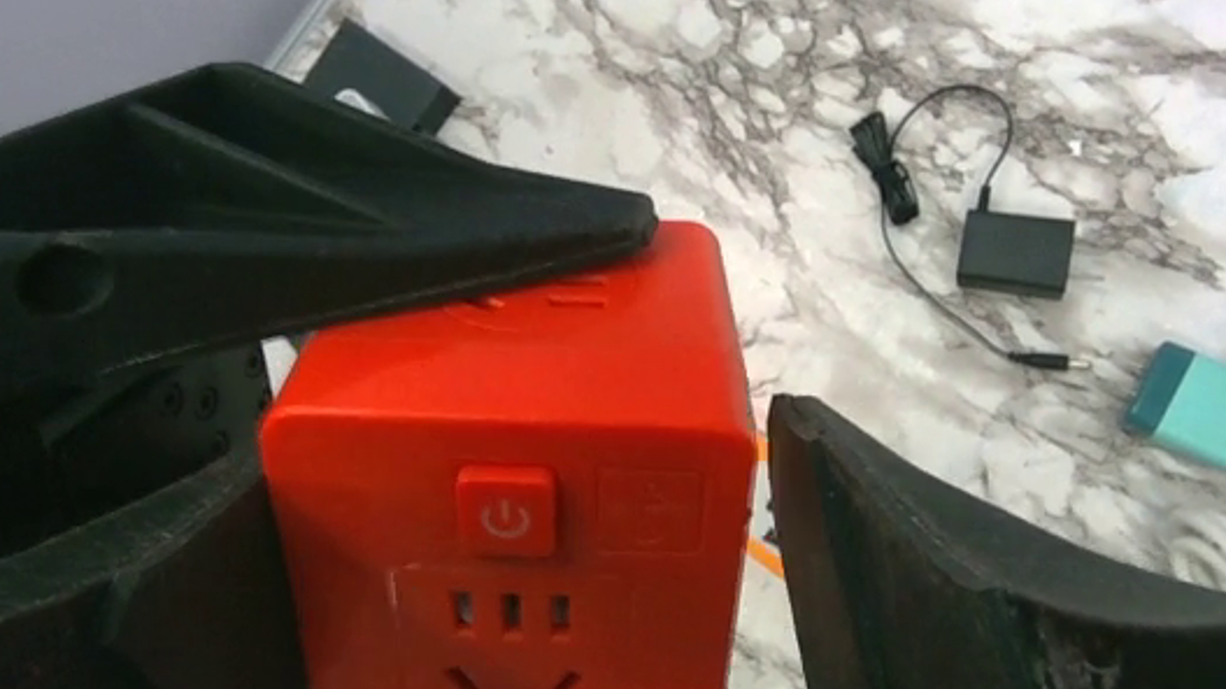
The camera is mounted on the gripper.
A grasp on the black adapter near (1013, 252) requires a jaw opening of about 0.047 metres.
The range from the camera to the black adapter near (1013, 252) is 0.425 metres.
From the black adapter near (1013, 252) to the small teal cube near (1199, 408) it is 0.101 metres.
